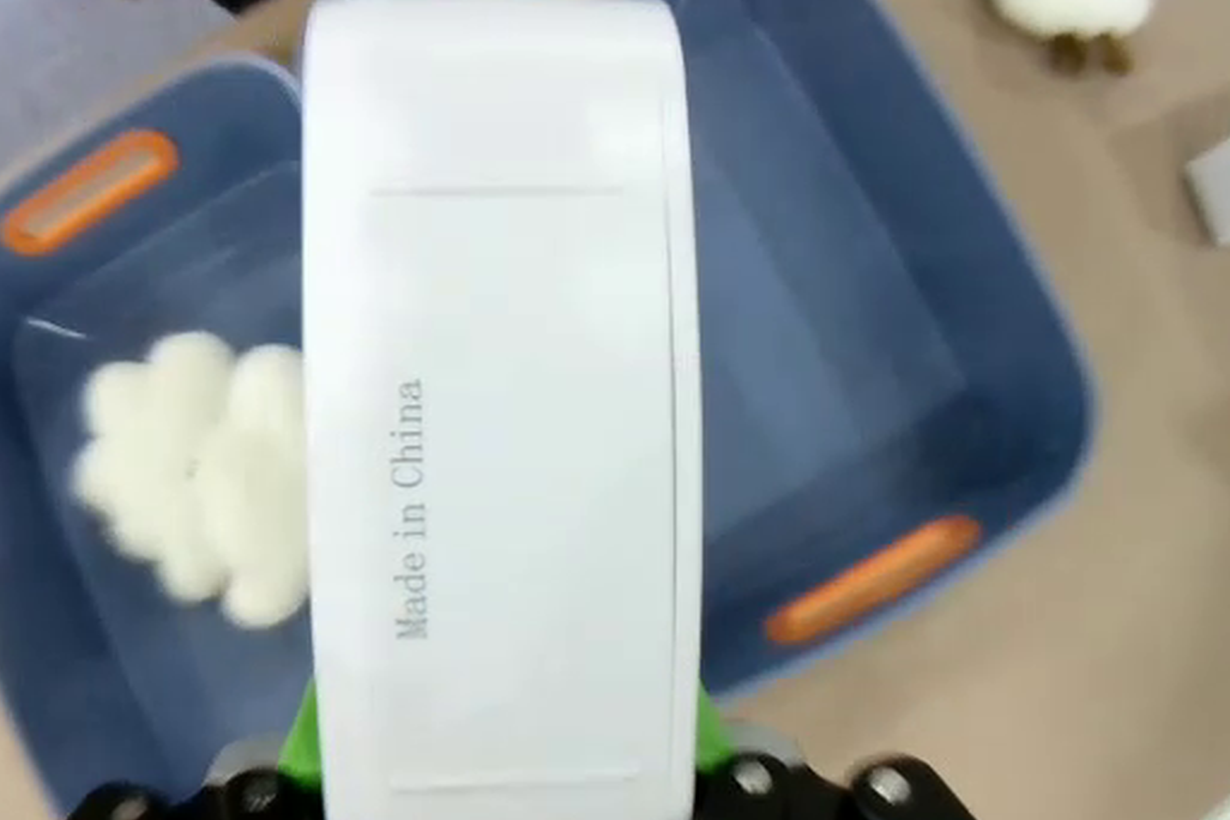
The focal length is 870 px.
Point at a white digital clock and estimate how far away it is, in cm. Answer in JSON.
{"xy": [499, 454], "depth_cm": 10.4}
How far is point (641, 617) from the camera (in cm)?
10.6
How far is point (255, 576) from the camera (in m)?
0.310
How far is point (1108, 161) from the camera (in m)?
0.349
